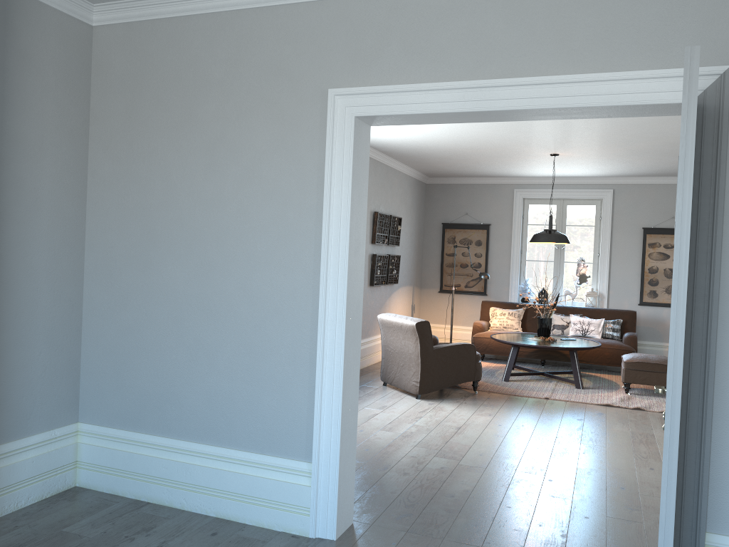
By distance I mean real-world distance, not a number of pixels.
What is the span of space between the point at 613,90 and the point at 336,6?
138cm

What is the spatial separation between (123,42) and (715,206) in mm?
3125

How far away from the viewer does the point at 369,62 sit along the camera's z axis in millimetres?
3036

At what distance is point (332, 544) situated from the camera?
3.04 metres

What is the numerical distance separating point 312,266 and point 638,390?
5.43m

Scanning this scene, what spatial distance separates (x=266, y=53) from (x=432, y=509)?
2.62 meters

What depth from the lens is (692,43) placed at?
8.33 ft

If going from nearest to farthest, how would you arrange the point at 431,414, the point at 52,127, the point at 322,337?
the point at 322,337, the point at 52,127, the point at 431,414

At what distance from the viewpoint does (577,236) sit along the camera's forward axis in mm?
9588

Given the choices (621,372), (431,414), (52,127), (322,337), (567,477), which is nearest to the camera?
(322,337)

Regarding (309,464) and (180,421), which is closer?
(309,464)

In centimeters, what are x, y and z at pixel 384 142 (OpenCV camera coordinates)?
(24, -148, 737)

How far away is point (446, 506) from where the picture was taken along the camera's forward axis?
359cm

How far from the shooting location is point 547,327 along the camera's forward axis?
25.0 ft

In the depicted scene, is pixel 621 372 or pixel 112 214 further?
pixel 621 372

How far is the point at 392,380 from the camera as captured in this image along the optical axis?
22.0ft

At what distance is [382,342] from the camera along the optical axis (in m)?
6.91

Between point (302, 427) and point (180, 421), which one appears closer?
point (302, 427)

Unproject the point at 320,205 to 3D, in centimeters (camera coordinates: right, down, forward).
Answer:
(-22, -32, 313)

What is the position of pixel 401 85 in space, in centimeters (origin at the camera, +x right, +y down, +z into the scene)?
(17, -86, 293)

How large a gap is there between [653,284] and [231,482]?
25.2 ft

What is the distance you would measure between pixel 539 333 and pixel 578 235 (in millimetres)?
2569

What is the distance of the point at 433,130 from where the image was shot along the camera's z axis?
6.56 meters
